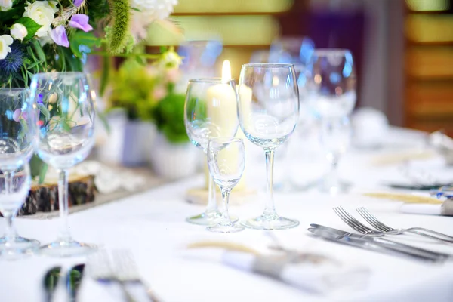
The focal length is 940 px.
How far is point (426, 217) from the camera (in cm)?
124.6
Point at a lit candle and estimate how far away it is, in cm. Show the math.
Location: (224, 111)
Edges: (224, 61), (236, 189)
Size in the image = sqrt((236 - 224)**2 + (189 - 61)**2) = 129 px
True size ~ 17.0 cm
Depth = focal length * true size / size in the image = 940 * 17.0 / 129 = 123.9 cm
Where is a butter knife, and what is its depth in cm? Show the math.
Location: (384, 241)
Edges: (310, 225), (452, 257)
Size in the image = sqrt((452 - 310)**2 + (257 - 225)**2) = 146 px
True size ~ 16.7 cm
Depth = focal length * true size / size in the image = 940 * 16.7 / 146 = 107.5 cm
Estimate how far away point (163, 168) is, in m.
1.620
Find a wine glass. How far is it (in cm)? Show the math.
Location: (63, 140)
Edges: (61, 72), (67, 255)
Size in the image = sqrt((67 - 61)**2 + (255 - 72)**2) = 183 px
True size ~ 20.9 cm
Depth = focal length * true size / size in the image = 940 * 20.9 / 183 = 107.4 cm
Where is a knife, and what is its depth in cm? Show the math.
Location: (377, 241)
Edges: (309, 229), (451, 257)
Size in the image = sqrt((451 - 309)**2 + (257 - 229)**2) = 145 px
True size ~ 16.8 cm
Depth = focal length * true size / size in the image = 940 * 16.8 / 145 = 108.9 cm
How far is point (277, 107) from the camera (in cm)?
116.4
